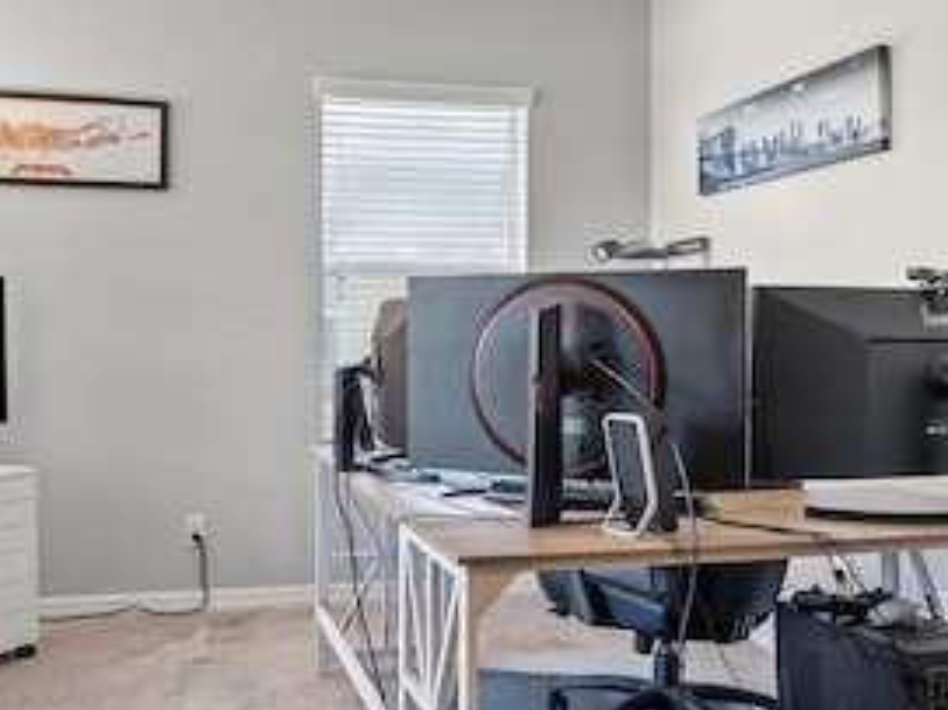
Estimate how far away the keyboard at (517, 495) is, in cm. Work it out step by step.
Edge pixels: (480, 494), (612, 496)
Physical span ≈ 26.5 cm
Span in the image = sqrt((612 - 480)^2 + (496 - 494)^2) = 132 px
Focal length ≈ 980 px
Depth = focal length * physical span / span in the image = 980 * 26.5 / 132 = 196.7 cm
